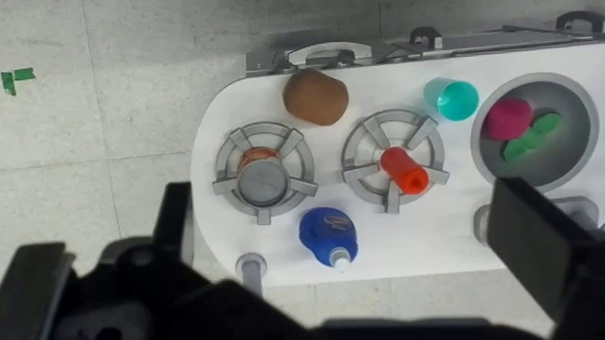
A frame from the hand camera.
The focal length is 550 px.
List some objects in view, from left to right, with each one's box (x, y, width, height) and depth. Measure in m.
blue bottle: [300, 207, 58, 64]; 0.693 m
red cylinder: [379, 146, 50, 49]; 0.646 m
teal cup: [424, 78, 55, 43]; 0.667 m
pink object: [485, 99, 48, 42]; 0.732 m

